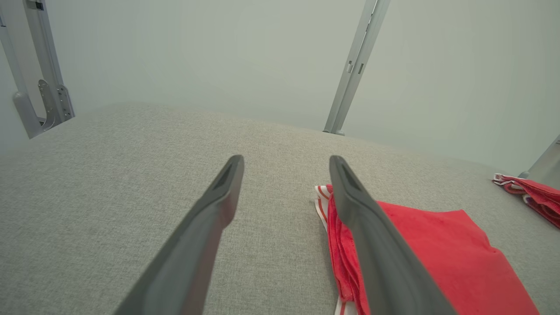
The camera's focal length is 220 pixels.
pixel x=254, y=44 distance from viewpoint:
26.9 inches
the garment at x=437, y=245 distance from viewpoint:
8.8 inches
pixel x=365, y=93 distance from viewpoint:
30.8 inches
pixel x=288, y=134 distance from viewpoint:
17.4 inches
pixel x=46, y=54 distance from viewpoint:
25.9 inches
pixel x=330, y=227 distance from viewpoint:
8.7 inches
